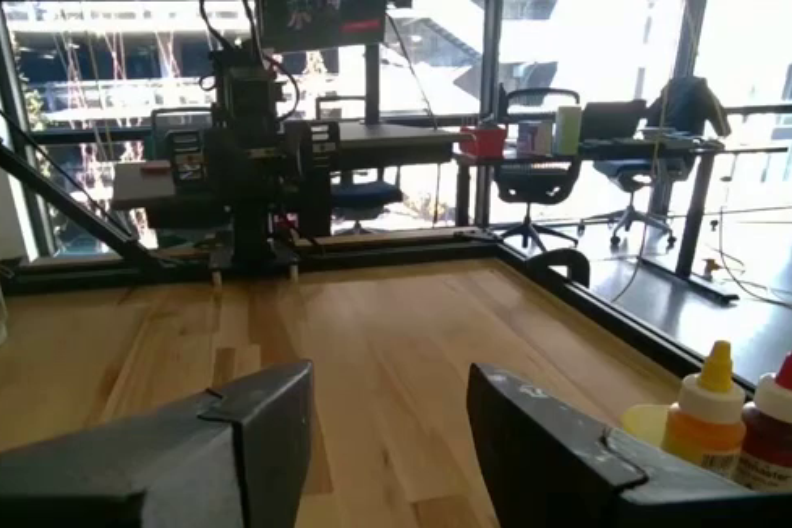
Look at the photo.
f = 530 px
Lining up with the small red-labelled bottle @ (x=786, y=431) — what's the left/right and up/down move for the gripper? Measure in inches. The move is 8.1 inches right and 4.0 inches down.
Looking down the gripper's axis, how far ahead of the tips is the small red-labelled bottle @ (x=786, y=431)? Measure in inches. Roughly 4.9 inches ahead of the tips.
